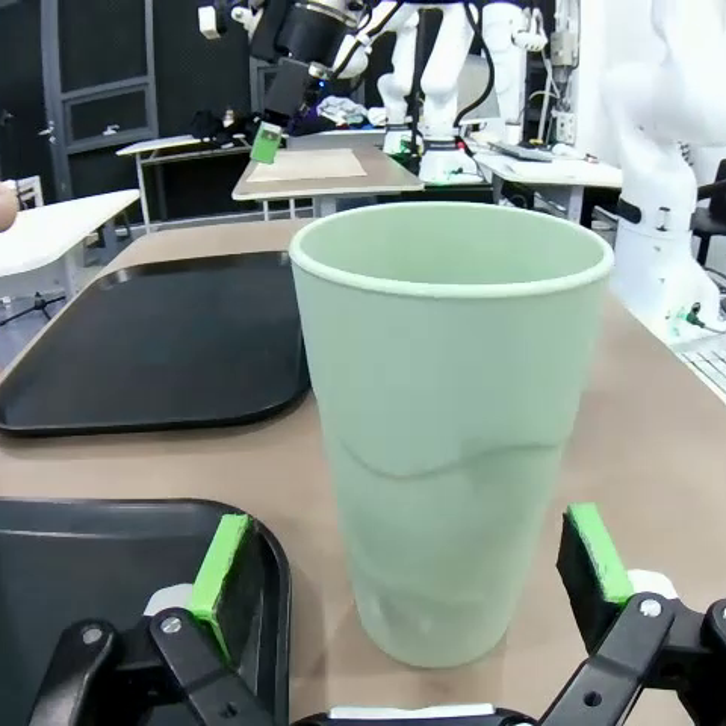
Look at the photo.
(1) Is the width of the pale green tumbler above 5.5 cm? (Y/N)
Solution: Y
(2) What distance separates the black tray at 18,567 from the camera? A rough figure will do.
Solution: around 21 cm
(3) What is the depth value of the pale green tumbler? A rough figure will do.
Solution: around 11 cm
